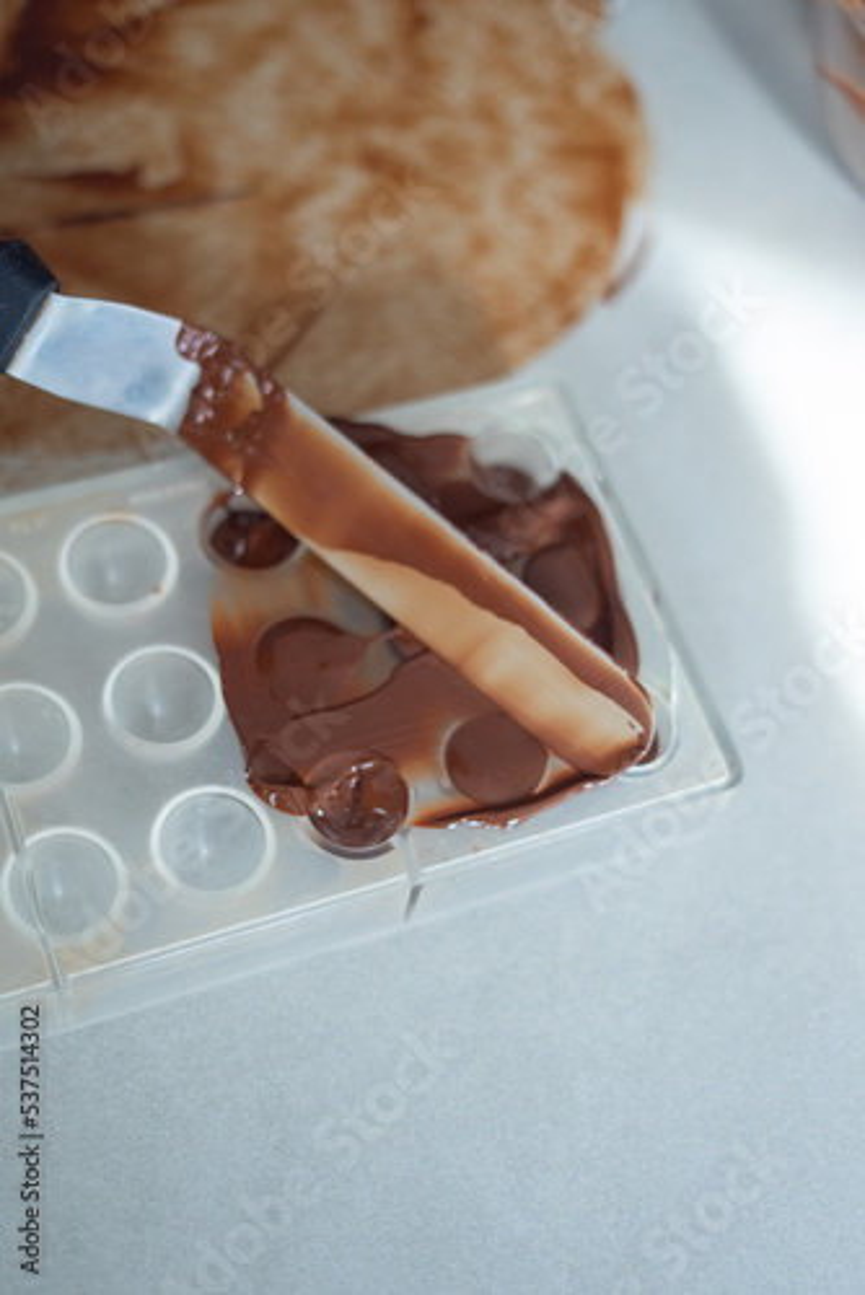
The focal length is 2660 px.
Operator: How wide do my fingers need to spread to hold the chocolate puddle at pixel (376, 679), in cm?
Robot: 9.9 centimetres
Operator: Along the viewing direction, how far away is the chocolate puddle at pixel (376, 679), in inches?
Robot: 24.4 inches
